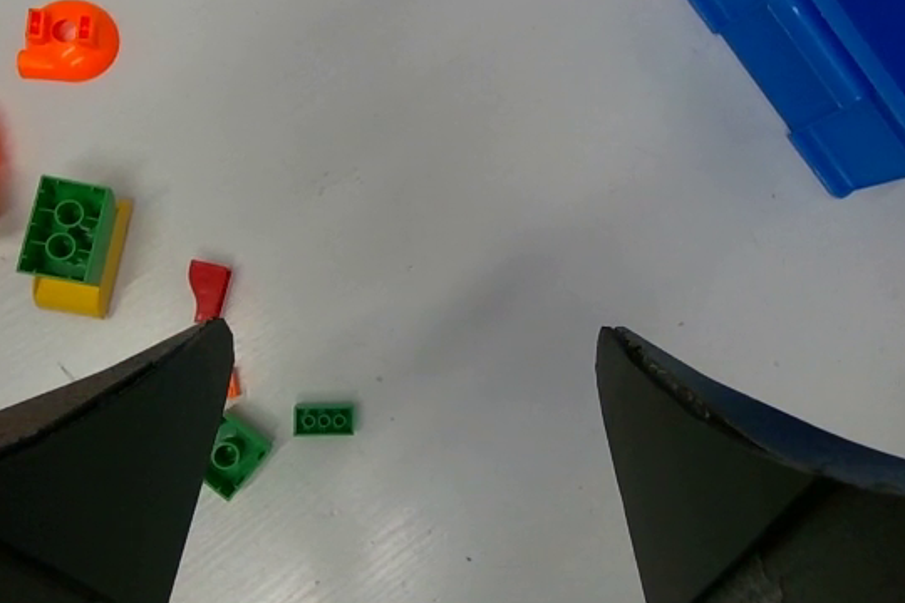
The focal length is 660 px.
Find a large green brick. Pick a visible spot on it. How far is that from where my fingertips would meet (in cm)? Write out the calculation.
Where the fingertips would meet: at (412, 335), depth ≈ 14.9 cm
Large green brick: at (74, 215), depth ≈ 31.9 cm
Ahead = object depth - fingertip depth = 31.9 - 14.9 = 17.0 cm
Right of the fingertips ≈ -17.3 cm
Down from the fingertips ≈ -3.8 cm
Total distance = √(ahead² + right² + down²) = √(17.0² + (-17.3)² + (-3.8)²) = 24.6 cm
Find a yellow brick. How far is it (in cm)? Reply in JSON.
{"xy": [59, 295], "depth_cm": 32.2}
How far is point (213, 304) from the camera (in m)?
0.341
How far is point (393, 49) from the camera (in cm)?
38.7
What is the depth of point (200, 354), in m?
0.131
